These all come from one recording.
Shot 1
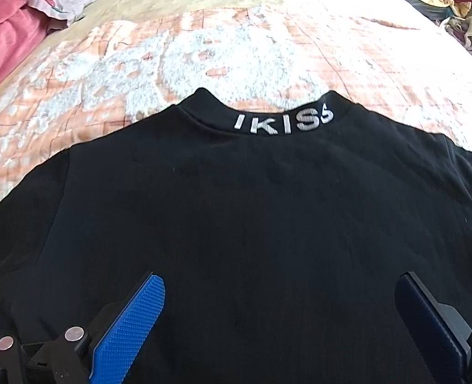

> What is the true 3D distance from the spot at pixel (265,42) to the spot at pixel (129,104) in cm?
21.2 cm
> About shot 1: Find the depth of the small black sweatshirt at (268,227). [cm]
18.4 cm
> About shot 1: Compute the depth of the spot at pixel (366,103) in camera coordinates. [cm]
28.1 cm
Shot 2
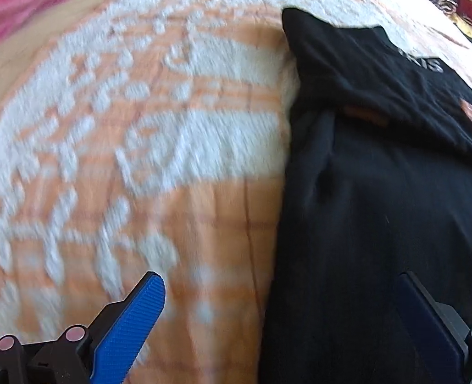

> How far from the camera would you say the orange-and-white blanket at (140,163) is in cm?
16.1 cm
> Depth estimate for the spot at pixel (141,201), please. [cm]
14.7 cm
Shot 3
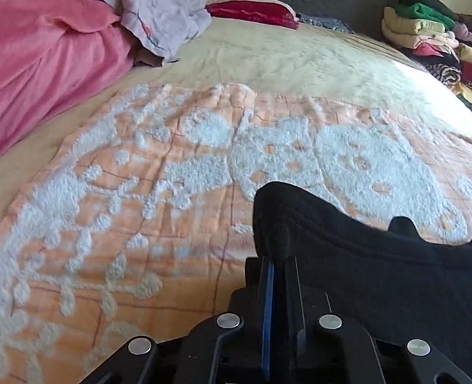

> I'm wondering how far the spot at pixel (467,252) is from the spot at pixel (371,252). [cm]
11.9 cm
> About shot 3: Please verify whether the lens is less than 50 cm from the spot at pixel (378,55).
No
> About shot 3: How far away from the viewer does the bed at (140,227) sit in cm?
23.3 cm
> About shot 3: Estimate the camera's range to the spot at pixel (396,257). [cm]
19.3 cm
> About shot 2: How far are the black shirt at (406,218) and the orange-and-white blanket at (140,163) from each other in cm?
16.2 cm
